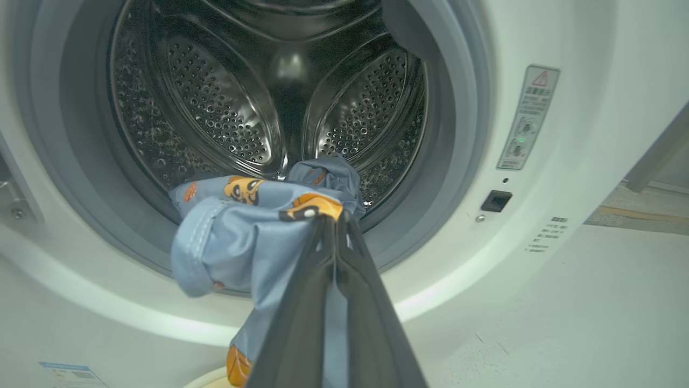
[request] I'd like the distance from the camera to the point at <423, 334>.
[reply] 35.2cm
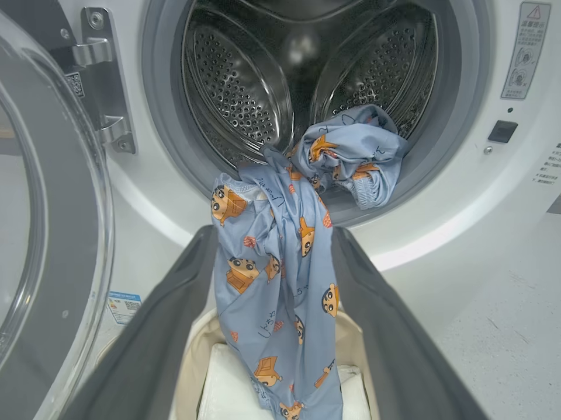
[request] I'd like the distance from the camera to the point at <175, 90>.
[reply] 29.2cm
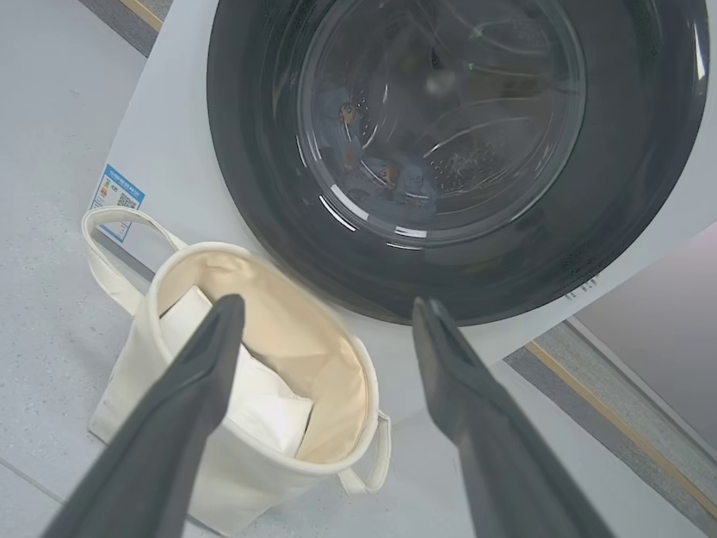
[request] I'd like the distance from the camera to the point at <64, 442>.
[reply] 47.2cm
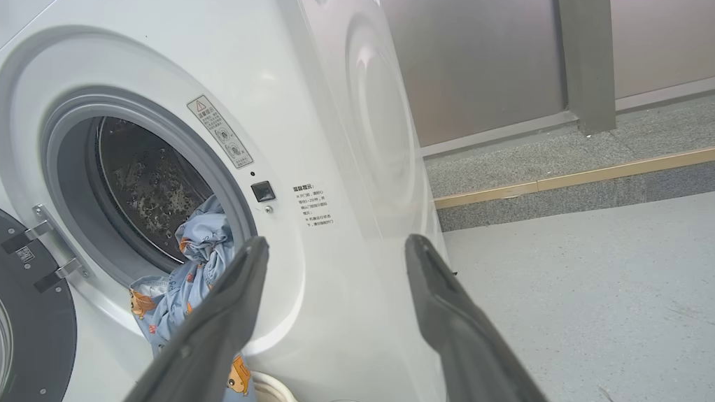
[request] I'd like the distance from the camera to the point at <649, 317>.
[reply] 62.4cm
